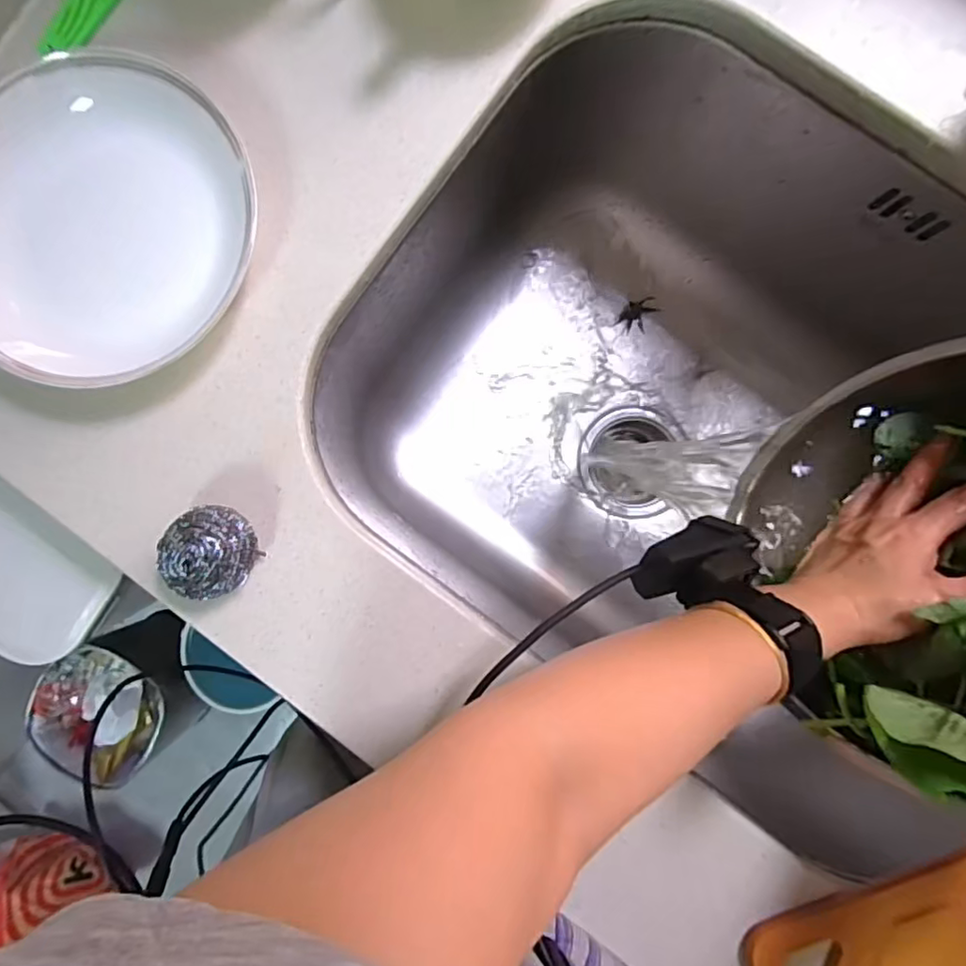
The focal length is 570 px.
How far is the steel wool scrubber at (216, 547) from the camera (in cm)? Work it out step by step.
Edges: (156, 553), (264, 553)
Real size ≈ 6.5 cm
Size in the image = 264 − 156 = 108 px
Depth = focal length × real size ÷ size in the image = 570 × 6.5 ÷ 108 = 34.3 cm
